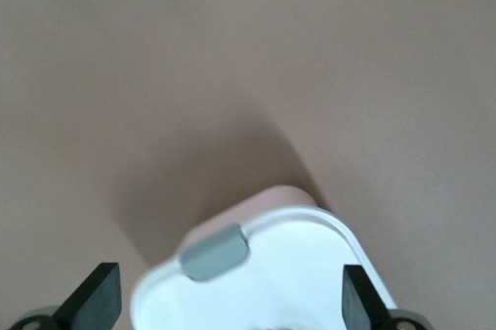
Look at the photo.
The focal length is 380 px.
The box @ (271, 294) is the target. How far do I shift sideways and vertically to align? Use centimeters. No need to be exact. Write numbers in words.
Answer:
Right three centimetres, down ten centimetres
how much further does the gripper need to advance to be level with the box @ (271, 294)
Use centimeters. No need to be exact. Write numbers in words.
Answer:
Eighteen centimetres
